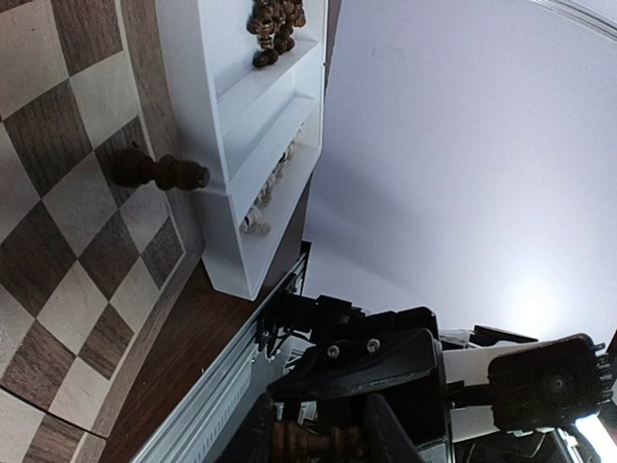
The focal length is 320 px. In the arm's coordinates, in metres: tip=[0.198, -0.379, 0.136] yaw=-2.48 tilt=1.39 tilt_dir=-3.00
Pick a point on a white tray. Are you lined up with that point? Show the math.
White tray: pixel (241, 113)
Going straight down, the gripper lands at: (77, 326)
Error right in the image ≈ 0.165 m
Error up in the image ≈ -0.008 m, after correcting for the viewing angle (in raw pixels, the point is above the landing spot)
Image right, in the arm's axes = (cos(yaw), sin(yaw)) = (cos(-2.48), sin(-2.48)) = (-0.789, -0.614)
Image up, in the arm's axes = (-sin(yaw), cos(yaw)) = (0.614, -0.789)
Move = error right × image right + error up × image up = 0.165 × (-0.789, -0.614) + (-0.008) × (0.614, -0.789) = (-0.135, -0.095) m
Goal = tip + move = (0.198, -0.379) + (-0.135, -0.095) = (0.063, -0.474) m
Length of the move = √((-0.135)² + (-0.095)²) = 0.165 m
Lined up (within 0.02 m)? 0.165 ≥ 0.02, so no
